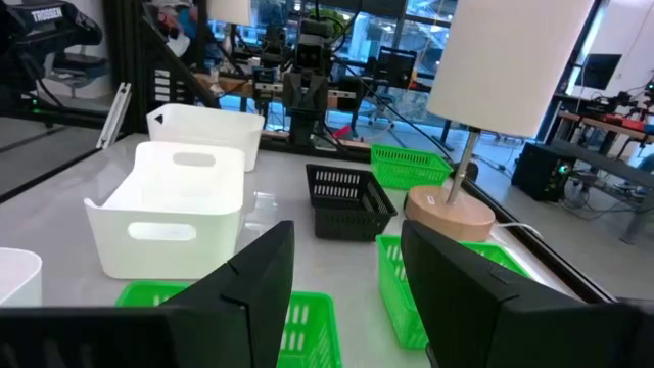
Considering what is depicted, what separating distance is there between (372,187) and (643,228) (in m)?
3.605

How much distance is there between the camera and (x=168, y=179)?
47.2 cm

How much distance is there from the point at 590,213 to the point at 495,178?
93.1 cm

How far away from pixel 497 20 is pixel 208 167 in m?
0.429

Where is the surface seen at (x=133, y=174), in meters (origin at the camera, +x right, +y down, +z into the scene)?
(-0.230, -0.011, 0.398)

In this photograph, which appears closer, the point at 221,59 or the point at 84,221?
the point at 84,221

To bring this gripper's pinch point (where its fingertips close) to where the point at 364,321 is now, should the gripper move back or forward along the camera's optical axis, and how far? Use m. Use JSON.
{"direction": "forward", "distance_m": 0.211}

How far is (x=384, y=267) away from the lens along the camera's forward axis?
13.35 inches

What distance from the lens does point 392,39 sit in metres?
4.473

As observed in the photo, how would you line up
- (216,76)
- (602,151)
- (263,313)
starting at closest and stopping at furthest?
(263,313) < (216,76) < (602,151)

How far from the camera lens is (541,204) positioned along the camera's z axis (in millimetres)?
3197

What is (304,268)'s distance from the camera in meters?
0.380

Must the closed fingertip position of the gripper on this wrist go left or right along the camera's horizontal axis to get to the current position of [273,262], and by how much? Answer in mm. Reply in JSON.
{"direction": "left", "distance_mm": 22}

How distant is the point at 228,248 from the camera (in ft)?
1.111

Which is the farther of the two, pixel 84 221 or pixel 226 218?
pixel 84 221

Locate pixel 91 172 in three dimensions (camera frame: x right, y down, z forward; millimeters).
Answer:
(-359, -17, 509)

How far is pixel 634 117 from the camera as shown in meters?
3.197

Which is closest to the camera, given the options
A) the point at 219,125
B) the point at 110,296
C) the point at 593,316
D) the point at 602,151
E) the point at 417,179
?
the point at 593,316

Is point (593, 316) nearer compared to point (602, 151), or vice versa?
point (593, 316)

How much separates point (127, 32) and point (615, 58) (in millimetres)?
4438

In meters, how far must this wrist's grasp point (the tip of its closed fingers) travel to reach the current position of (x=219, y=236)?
0.242

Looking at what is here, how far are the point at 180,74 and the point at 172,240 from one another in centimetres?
53.4

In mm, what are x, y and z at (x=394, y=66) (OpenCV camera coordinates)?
(831, -1375, 3937)

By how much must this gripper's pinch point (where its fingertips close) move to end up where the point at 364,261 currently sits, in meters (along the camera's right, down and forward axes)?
(0.038, 0.078, 0.304)

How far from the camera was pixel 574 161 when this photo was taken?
3.216m

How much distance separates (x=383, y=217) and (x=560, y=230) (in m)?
2.951

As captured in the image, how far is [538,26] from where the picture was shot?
392 millimetres
